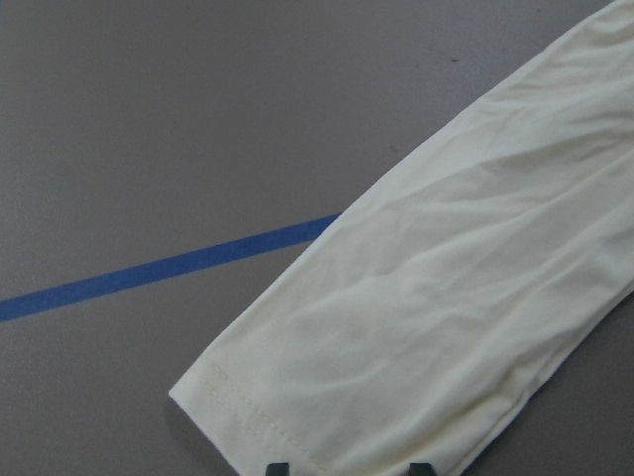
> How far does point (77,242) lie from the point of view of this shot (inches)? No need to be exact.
Approximately 8 in.
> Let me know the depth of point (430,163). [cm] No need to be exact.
Approximately 22 cm.
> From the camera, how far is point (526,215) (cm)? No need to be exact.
Approximately 20 cm.
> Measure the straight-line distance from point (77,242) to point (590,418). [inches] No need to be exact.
Approximately 9 in.
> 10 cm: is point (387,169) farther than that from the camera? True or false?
True.
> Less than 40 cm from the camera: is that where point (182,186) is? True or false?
True.
